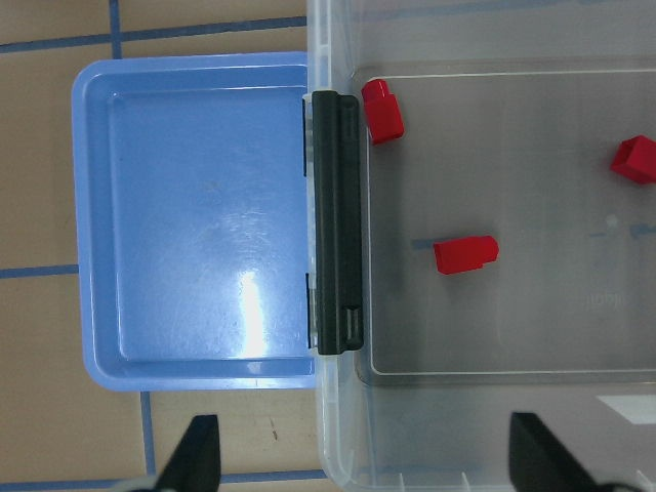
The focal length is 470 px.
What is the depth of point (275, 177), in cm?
49.9
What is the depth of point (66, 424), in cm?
51.9
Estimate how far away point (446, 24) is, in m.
0.487
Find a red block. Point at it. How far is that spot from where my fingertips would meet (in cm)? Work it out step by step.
Where the fingertips would meet: at (367, 418), depth ≈ 16.0 cm
Red block: at (461, 255), depth ≈ 45.9 cm
Ahead = object depth − fingertip depth = 45.9 − 16.0 = 29.9 cm
Right of the fingertips ≈ 11.4 cm
Down from the fingertips ≈ -4.9 cm
Total distance = √(ahead² + right² + down²) = √(29.9² + 11.4² + (-4.9)²) = 32.4 cm
